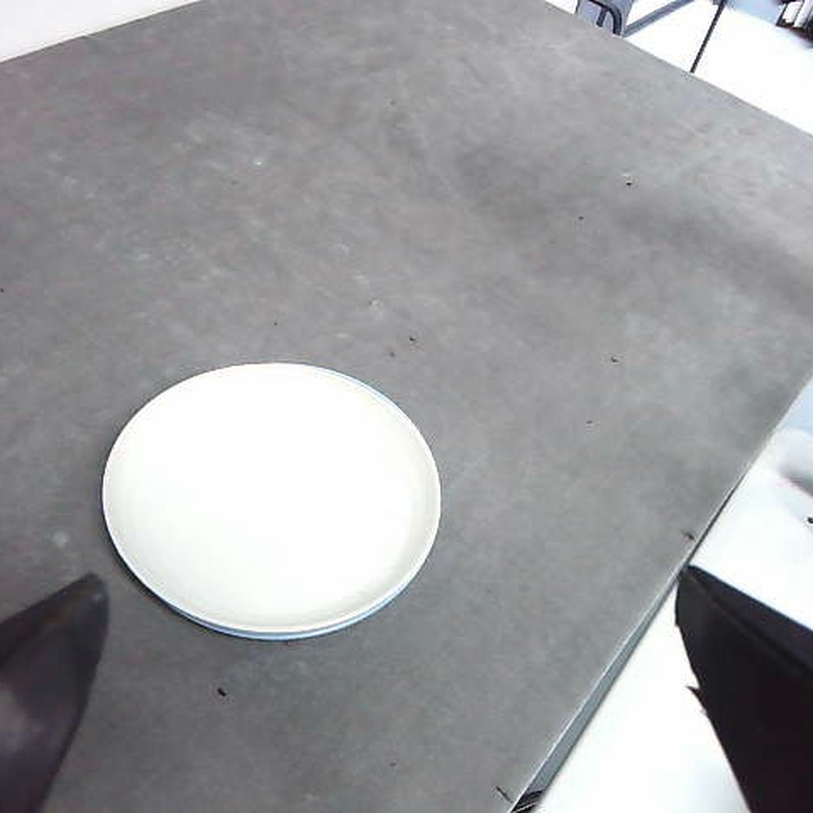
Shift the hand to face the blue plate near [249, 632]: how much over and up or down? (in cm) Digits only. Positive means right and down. [-8.3, 19.9]
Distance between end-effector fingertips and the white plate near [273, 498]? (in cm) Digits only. 38.1
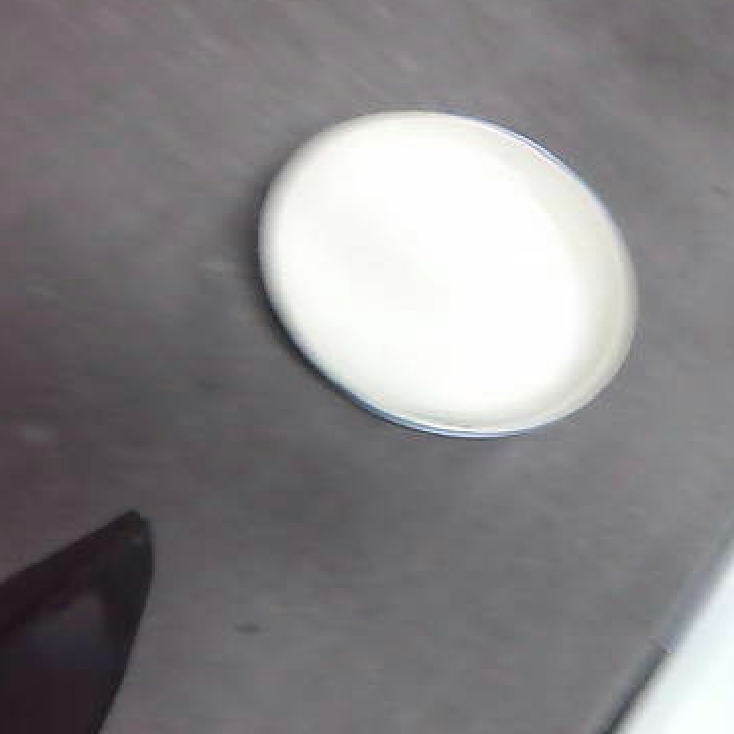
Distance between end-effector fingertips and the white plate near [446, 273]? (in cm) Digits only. 40.4
